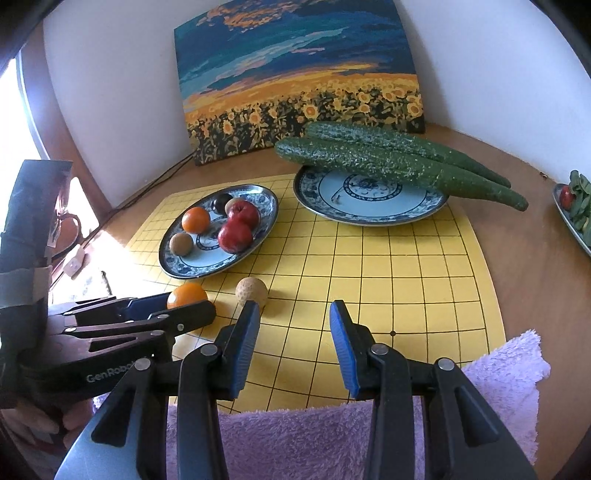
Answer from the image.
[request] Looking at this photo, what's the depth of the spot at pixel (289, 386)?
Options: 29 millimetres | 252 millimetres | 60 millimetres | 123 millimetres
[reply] 123 millimetres
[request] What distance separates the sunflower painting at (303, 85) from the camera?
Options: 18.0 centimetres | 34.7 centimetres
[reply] 34.7 centimetres
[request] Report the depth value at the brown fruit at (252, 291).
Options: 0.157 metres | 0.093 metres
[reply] 0.157 metres
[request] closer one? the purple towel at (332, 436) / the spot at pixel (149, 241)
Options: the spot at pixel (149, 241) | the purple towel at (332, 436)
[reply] the purple towel at (332, 436)
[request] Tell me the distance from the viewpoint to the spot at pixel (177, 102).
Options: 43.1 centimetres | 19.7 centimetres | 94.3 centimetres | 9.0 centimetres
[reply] 43.1 centimetres
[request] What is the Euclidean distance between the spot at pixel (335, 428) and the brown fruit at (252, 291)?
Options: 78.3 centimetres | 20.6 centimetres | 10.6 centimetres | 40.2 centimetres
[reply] 10.6 centimetres
